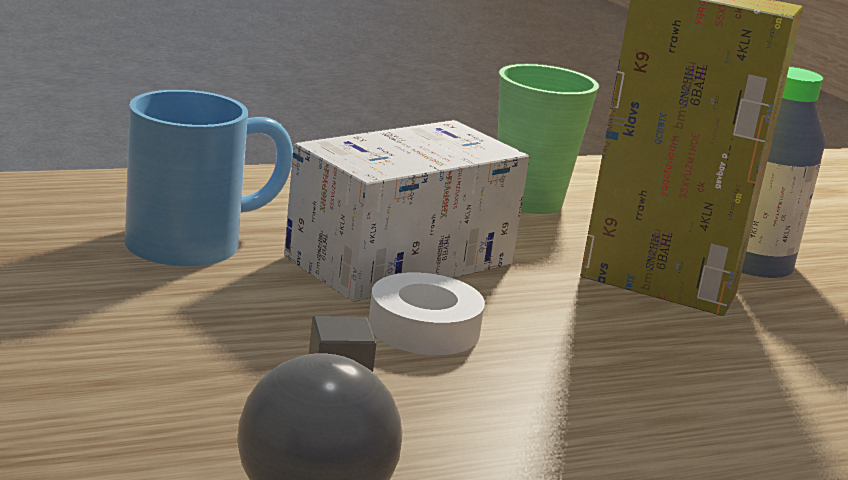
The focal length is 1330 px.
Question: Which object has the greater depth, the surface at x=263, y=161 or the mug at x=193, y=175?
A) the mug at x=193, y=175
B) the surface at x=263, y=161
Answer: B

Question: Which object has the greater depth, the surface at x=86, y=42 or the box at x=688, y=146?
A) the surface at x=86, y=42
B) the box at x=688, y=146
Answer: A

Question: Which object has the greater depth, the surface at x=135, y=336 or the cup at x=545, y=127?
A) the surface at x=135, y=336
B) the cup at x=545, y=127
Answer: B

Question: Which object has the greater depth, the surface at x=405, y=148 or the surface at x=74, y=468?
A) the surface at x=405, y=148
B) the surface at x=74, y=468
Answer: A

